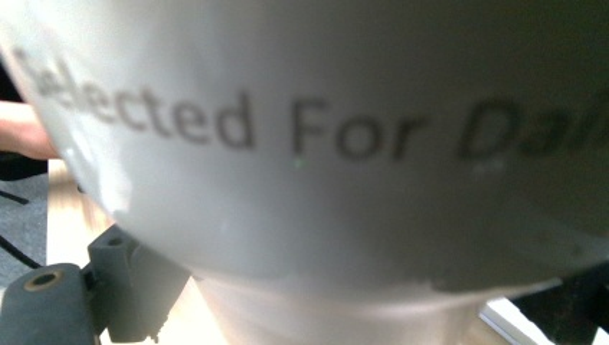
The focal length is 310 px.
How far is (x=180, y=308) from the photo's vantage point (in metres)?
0.218

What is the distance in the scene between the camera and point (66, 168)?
36.2cm

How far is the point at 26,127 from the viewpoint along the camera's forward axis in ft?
0.927

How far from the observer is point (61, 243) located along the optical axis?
0.272m

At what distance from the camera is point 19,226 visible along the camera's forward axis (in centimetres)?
126.0

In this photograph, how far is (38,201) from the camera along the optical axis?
136.7 centimetres

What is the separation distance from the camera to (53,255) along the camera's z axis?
0.855 feet

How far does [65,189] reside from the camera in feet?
1.105

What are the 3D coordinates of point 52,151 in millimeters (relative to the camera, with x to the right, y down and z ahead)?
(-243, -20, 300)

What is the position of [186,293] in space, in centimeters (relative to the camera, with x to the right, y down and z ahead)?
(-8.7, 9.0, 22.9)

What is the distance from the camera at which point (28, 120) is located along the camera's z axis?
0.926 ft

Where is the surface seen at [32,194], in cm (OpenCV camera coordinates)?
(-122.9, 10.2, 140.2)
